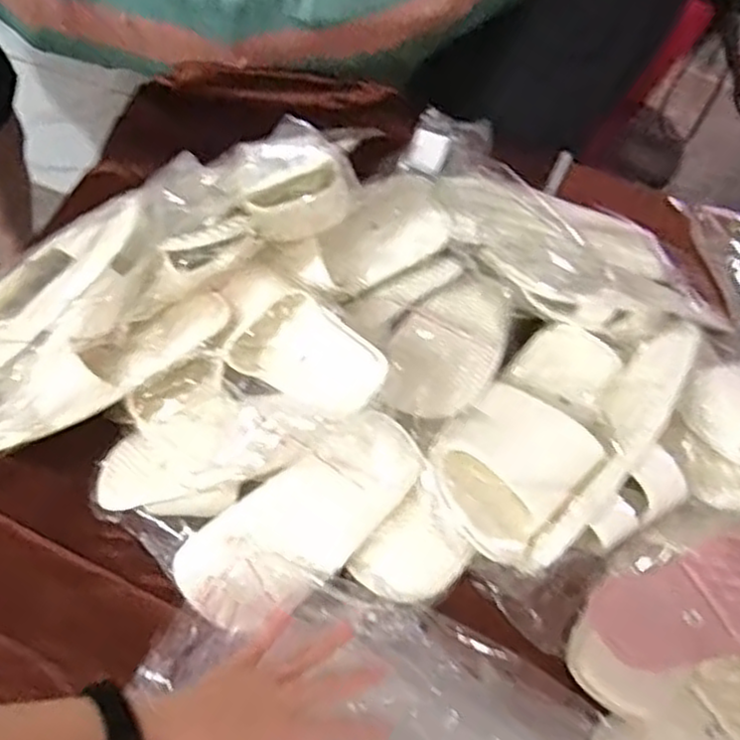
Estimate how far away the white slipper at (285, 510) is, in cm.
61.7
